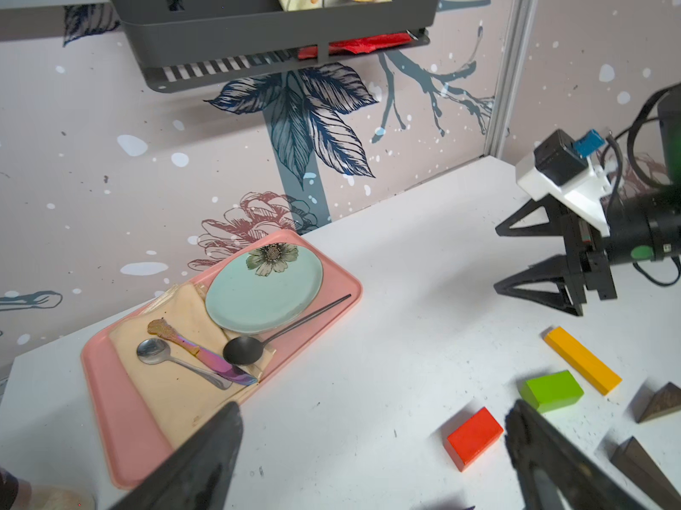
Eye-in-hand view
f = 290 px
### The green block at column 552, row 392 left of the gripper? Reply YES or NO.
NO.

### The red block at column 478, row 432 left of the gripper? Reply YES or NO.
NO.

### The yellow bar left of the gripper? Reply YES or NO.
NO.

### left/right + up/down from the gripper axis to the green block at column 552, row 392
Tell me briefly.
Shift 21.8 centimetres right and 21.6 centimetres down.

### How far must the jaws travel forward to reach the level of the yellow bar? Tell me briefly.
It's 20.8 centimetres.

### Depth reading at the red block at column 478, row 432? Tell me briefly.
Approximately 32.2 centimetres.

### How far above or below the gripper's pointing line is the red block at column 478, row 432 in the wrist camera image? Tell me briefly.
I'd say 22.9 centimetres down.

